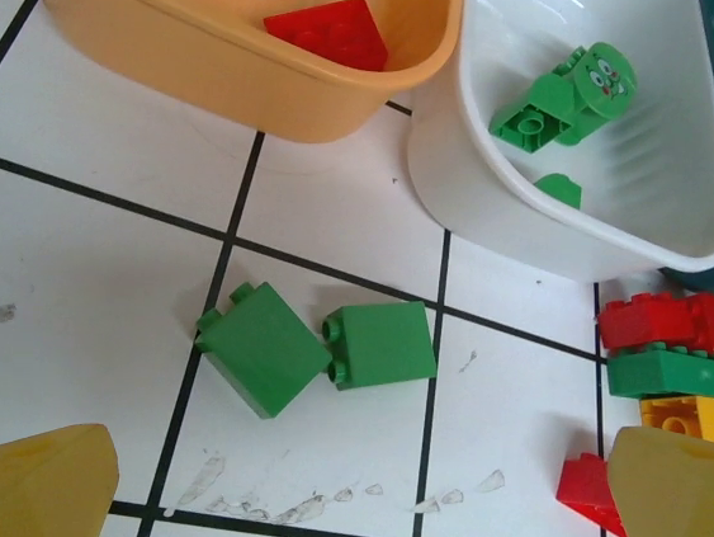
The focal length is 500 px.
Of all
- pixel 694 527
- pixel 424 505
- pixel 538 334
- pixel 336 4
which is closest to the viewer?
pixel 694 527

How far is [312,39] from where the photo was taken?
0.718ft

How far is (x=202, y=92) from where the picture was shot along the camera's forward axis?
19.4cm

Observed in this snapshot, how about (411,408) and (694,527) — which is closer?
(694,527)

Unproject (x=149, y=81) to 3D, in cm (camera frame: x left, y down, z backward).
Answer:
(8.2, -7.4, -19.6)

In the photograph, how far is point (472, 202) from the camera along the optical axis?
0.21 m

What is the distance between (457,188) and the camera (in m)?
0.21

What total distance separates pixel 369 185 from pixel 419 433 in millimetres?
113

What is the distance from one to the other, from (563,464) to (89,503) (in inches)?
8.36

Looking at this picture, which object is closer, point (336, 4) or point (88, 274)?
point (88, 274)

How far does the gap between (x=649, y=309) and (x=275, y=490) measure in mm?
198

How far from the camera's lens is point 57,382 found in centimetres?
16.0

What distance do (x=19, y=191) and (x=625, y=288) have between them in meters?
0.30

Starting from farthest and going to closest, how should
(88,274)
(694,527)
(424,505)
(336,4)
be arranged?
(336,4) > (424,505) > (88,274) > (694,527)

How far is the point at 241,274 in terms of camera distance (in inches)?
7.77

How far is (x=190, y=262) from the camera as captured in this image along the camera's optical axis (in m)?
0.19

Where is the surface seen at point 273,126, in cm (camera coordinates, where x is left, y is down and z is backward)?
(3.5, -5.9, -20.9)

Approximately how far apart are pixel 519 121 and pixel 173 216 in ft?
0.61

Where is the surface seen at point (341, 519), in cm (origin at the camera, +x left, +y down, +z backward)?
(0.6, 9.3, -18.4)

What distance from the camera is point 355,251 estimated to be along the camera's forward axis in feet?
0.73

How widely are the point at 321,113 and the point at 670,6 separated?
25.9 cm

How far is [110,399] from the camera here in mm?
165
